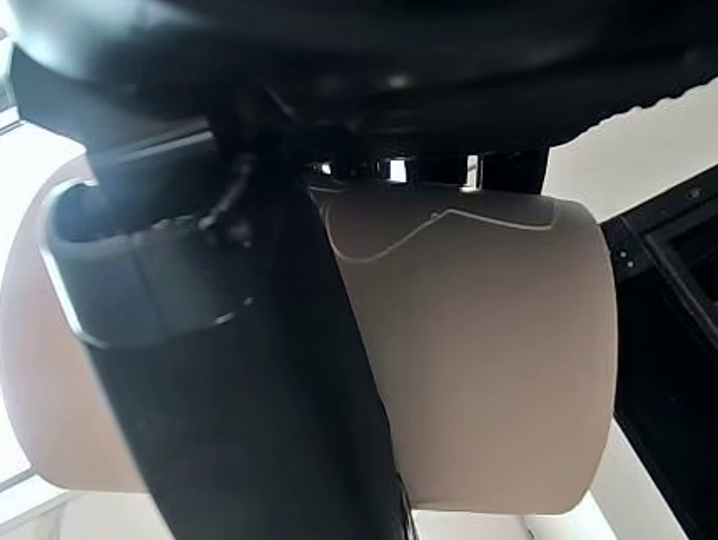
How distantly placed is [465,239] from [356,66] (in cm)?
4.5

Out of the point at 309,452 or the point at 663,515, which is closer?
the point at 309,452

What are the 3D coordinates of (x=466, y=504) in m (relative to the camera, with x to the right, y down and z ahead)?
(0.019, 0.041, 0.087)

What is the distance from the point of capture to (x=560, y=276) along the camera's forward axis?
87 millimetres

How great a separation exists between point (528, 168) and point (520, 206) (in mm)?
15

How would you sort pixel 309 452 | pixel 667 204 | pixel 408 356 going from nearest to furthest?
pixel 309 452 < pixel 408 356 < pixel 667 204

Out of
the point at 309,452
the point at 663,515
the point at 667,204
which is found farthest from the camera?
the point at 667,204

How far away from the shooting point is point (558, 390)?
85 millimetres

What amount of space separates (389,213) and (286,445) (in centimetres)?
4.6

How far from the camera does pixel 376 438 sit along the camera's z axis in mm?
69

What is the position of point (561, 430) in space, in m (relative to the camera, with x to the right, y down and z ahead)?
(0.035, 0.028, 0.086)

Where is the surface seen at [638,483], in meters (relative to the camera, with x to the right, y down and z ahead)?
(0.181, 0.139, 0.321)

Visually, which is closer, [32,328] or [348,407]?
[348,407]

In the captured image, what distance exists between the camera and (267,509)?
2.47 inches

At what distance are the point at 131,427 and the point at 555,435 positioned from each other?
6.7cm

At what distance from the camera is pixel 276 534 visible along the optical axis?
0.210 feet

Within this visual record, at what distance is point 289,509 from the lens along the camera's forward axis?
0.063m

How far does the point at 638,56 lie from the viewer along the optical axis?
0.051 meters

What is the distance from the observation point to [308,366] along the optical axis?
6.0cm

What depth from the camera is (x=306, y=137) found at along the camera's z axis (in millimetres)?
62

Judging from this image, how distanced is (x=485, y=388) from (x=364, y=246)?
0.103 feet

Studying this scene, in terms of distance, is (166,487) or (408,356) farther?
(408,356)
